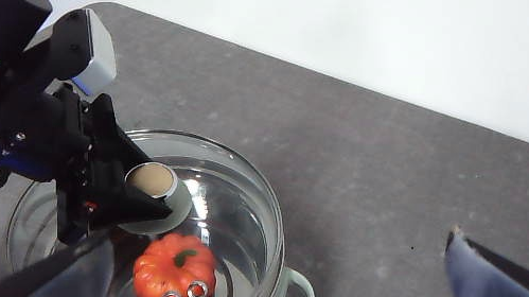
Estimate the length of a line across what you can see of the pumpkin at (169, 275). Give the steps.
Physical span ≈ 7.7 cm
Opposite edges: (133, 275), (214, 275)
Span in the image = 214 - 133 = 81 px
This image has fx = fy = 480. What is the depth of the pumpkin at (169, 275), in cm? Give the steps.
Depth = focal length × physical span / span in the image = 480 × 7.7 / 81 = 45.6 cm
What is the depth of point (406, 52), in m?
0.77
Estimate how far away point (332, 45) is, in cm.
83.3
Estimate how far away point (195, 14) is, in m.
0.94
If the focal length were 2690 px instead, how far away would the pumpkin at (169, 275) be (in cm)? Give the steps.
Depth = focal length × physical span / span in the image = 2690 × 7.7 / 81 = 255.7 cm
